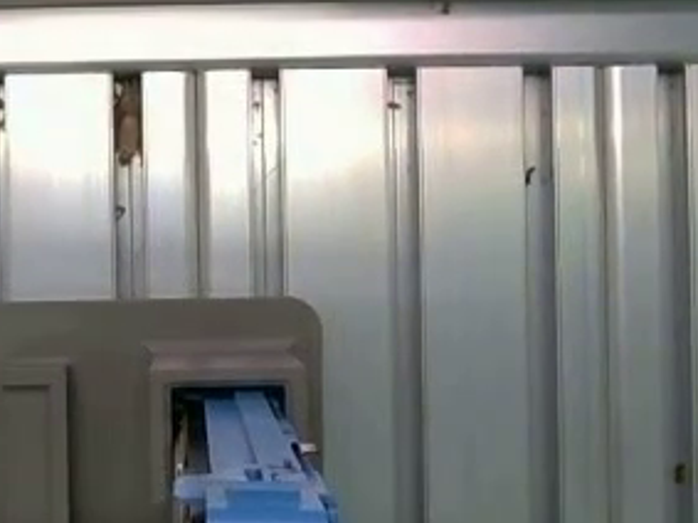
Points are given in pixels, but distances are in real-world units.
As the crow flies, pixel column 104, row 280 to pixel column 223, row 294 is 34 mm.
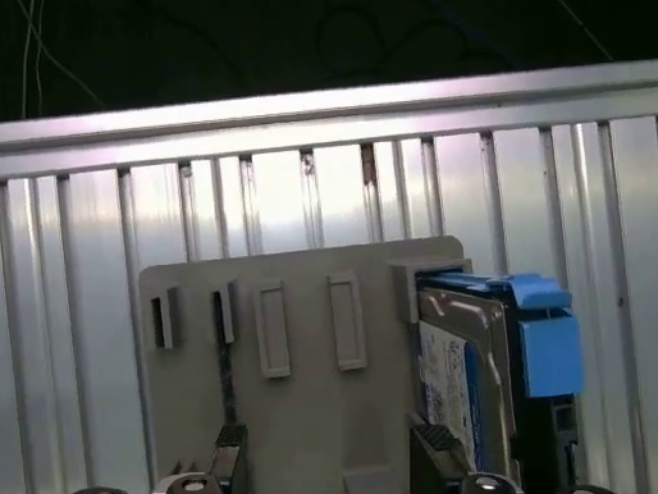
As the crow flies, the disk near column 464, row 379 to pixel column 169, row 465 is 198 mm.
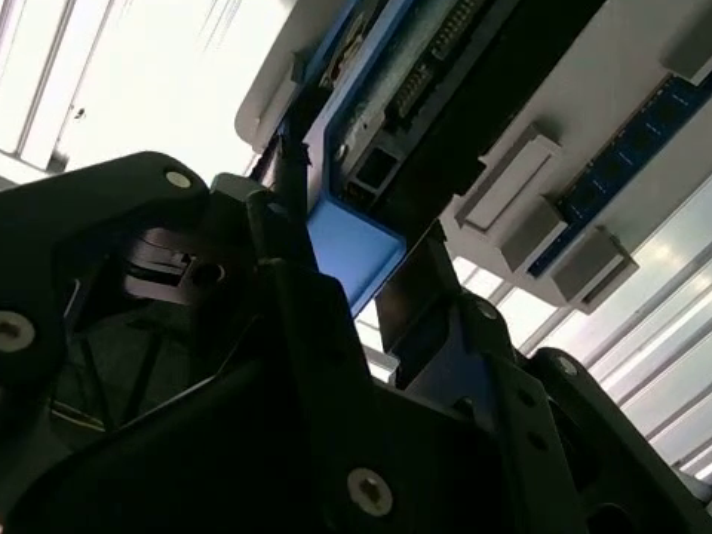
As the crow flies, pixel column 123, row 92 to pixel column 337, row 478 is 247 mm.
